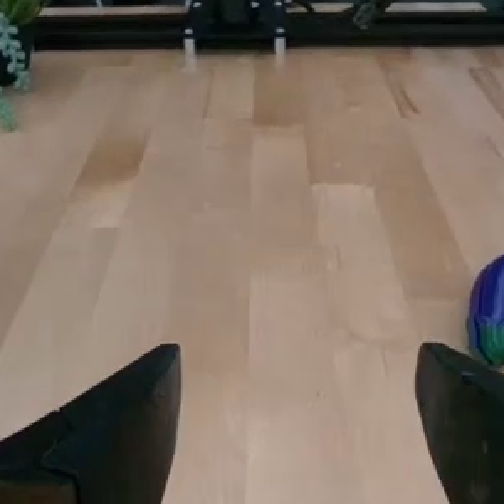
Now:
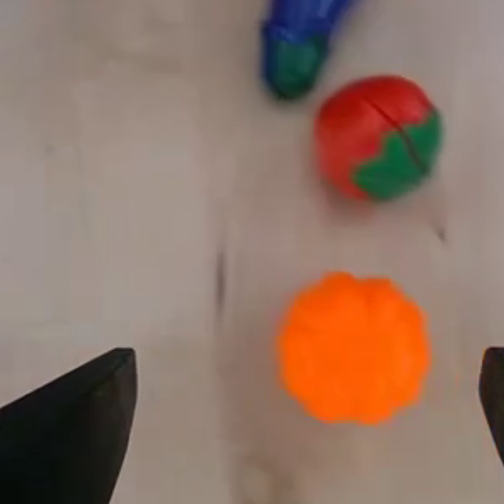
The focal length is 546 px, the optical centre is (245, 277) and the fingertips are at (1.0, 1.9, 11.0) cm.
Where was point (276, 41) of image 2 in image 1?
[483, 326]
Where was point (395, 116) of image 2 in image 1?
out of view
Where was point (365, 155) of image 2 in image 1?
out of view
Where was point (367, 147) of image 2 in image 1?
out of view
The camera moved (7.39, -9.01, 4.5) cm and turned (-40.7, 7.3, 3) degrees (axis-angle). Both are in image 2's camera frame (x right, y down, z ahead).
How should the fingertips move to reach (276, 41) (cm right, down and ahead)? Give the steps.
Match in image 1: (483, 326)
Lens distortion: small
Corrected for the turn = (483, 326) rotated by (40.7, -7.3, -3) degrees = (436, -119)
Disparity in x = 436 − 276 = 160 px
Pixels from centre = 436 − 245 = 191 px
Depth = (focal length × move right − pixels from centre × move ahead) ÷ disparity = (546 × 7.39 − 191 × 4.5) ÷ 160 = (4034.94 − 859.5) ÷ 160 = 3175.44 ÷ 160 = 19.8 cm
Right of the camera = (x − centre x) × depth ÷ focal length = (276 − 245) × 19.8 ÷ 546 = 1.1 cm
Down from the camera = (y − centre y) × depth ÷ focal length = (41 − 277) × 19.8 ÷ 546 = -8.6 cm
Offset = (right, down, depth) − fingertips = (1.1, -8.6, 19.8) − (1.0, 1.9, 11.0) = (0.1, -10.5, 8.8) cm
Between the fingers? no
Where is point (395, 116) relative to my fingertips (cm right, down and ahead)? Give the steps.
Match in image 1: out of view, so can't triangulate
Estimated depth ≈ 17.3 cm
Right of the camera = (x − centre x) × depth ÷ focal length = (395 − 245) × 17.3 ÷ 546 = 4.8 cm
Down from the camera = (y − centre y) × depth ÷ focal length = (116 − 277) × 17.3 ÷ 546 = -5.1 cm
Offset = (right, down, depth) − fingertips = (4.8, -5.1, 17.3) − (1.0, 1.9, 11.0) = (3.8, -7.0, 6.3) cm
Between the fingers? no
